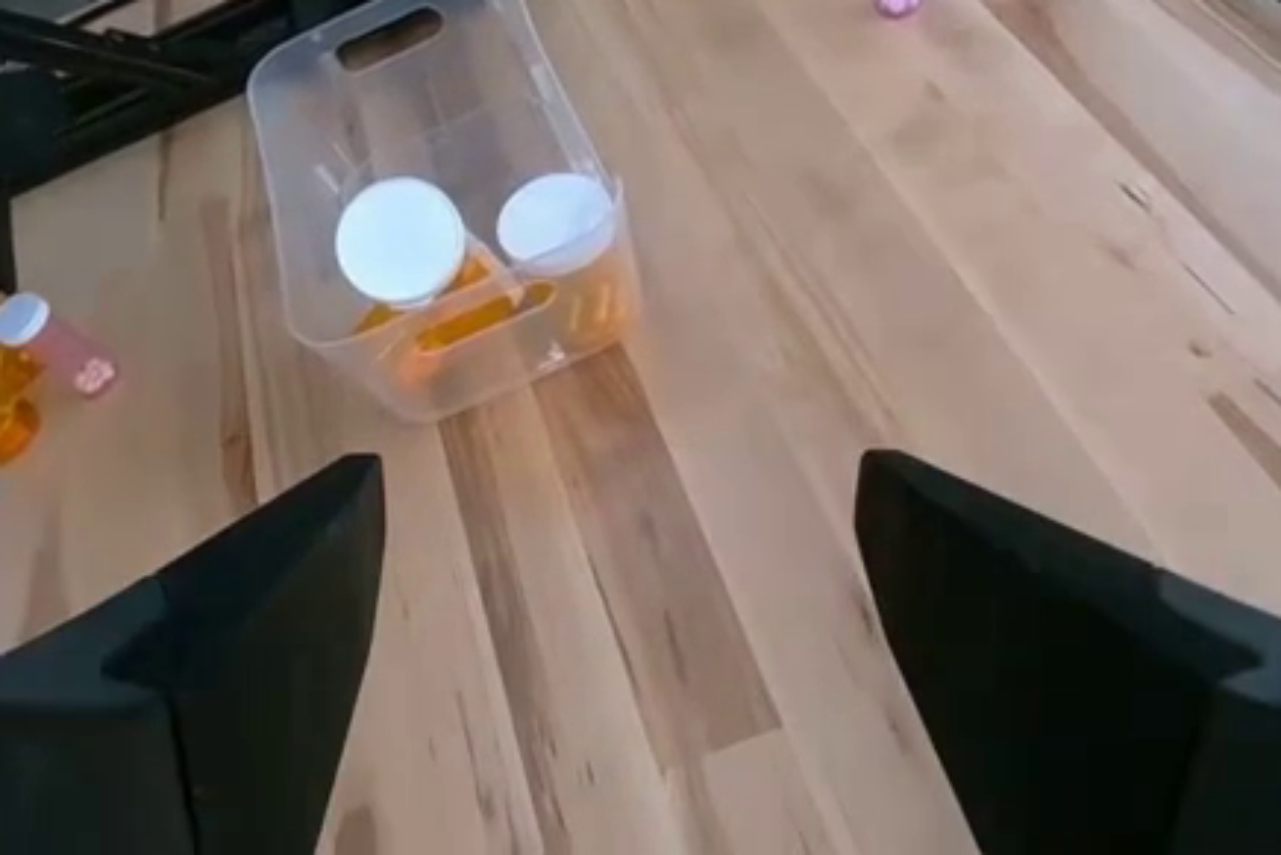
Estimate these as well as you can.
width of the white cap at <401, 242> in scene (cm): 4.4
